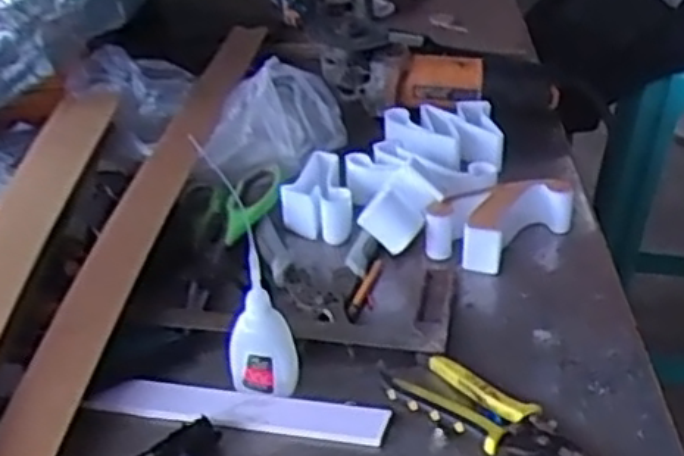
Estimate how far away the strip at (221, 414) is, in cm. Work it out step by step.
Edges: (102, 393), (385, 430)
Actual size ≈ 19.2 cm
Size in pixels = √((385 − 102)² + (430 − 393)²) = 285 px
Focal length ≈ 910 px
Depth = focal length × actual size ÷ size in pixels = 910 × 19.2 ÷ 285 = 61.3 cm
